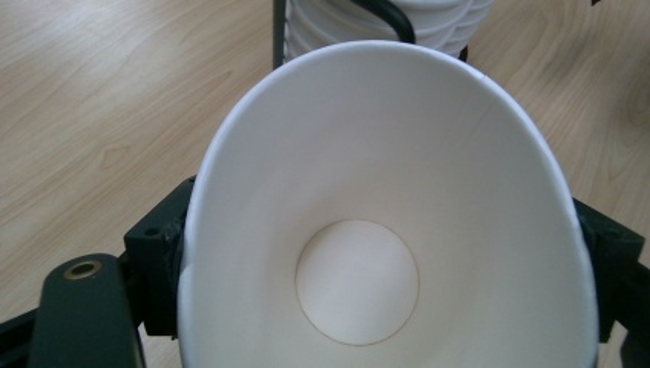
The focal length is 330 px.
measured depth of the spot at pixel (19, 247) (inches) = 7.1
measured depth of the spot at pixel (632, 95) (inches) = 12.6
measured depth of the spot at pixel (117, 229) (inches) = 7.6
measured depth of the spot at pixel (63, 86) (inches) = 8.9
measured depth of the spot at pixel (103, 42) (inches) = 9.7
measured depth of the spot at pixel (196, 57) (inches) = 10.0
